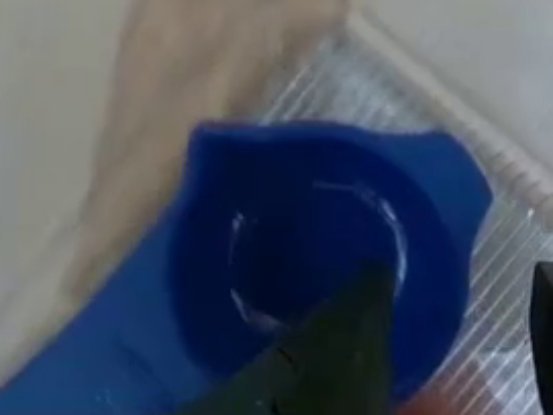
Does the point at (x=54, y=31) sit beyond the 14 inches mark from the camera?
no

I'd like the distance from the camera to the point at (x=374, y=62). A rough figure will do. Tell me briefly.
It's 5 inches away.

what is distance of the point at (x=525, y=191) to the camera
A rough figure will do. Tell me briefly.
Roughly 5 inches from the viewpoint.

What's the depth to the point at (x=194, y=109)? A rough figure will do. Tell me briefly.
The camera is 6 inches from the point at (x=194, y=109).

